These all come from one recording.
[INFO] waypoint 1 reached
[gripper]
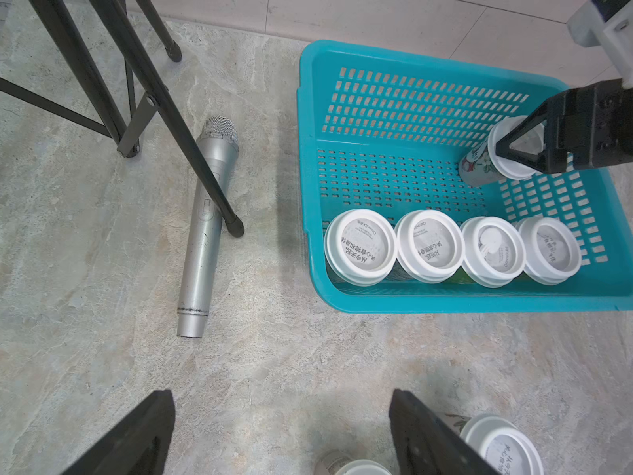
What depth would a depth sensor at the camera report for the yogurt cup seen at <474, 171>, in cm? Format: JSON {"value_cm": 39.8}
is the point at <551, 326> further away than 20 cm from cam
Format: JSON {"value": true}
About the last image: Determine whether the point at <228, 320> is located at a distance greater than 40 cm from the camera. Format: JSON {"value": false}
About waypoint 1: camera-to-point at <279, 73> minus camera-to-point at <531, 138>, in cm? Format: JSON {"value_cm": 5.2}
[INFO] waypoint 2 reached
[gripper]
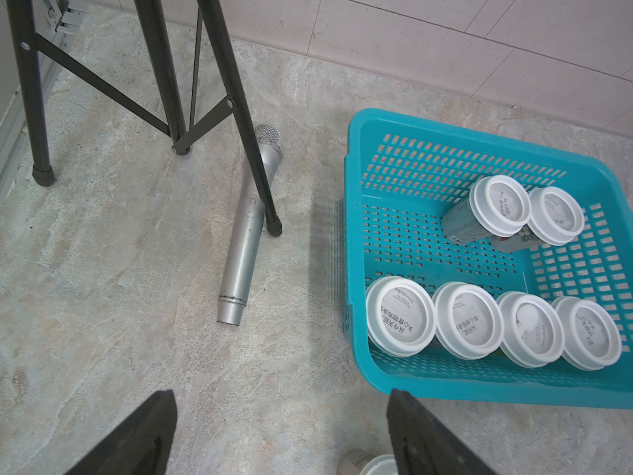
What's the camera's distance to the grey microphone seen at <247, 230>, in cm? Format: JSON {"value_cm": 29.0}
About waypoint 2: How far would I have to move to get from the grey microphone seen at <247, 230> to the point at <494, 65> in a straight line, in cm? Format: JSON {"value_cm": 51.1}
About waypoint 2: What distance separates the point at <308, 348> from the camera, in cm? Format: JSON {"value_cm": 29.6}
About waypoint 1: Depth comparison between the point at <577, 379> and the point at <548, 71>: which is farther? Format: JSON {"value": "point at <548, 71>"}
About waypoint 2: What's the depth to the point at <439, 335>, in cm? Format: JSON {"value_cm": 27.2}
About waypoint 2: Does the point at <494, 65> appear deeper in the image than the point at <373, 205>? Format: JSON {"value": true}
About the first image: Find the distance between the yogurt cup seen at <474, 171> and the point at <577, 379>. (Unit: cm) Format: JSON {"value_cm": 27.8}
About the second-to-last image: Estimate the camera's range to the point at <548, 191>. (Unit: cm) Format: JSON {"value_cm": 37.3}
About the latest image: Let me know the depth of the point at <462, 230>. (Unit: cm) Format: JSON {"value_cm": 37.4}
